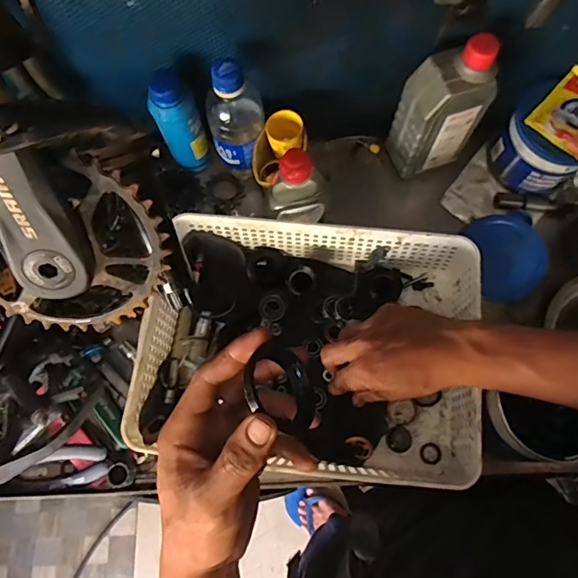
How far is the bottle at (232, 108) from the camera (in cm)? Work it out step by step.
Opposite edges: (221, 59), (249, 170)
True size ≈ 12.7 cm
Size in the image = √((249 - 221)² + (170 - 59)²) = 114 px
Focal length ≈ 480 px
Distance from the camera = focal length · true size / size in the image = 480 · 12.7 / 114 = 53.5 cm
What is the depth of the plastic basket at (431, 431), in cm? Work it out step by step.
Opposite edges: (127, 394), (482, 394)
True size ≈ 37.3 cm
Size in the image = 482 - 127 = 355 px
Distance from the camera = focal length · true size / size in the image = 480 · 37.3 / 355 = 50.4 cm
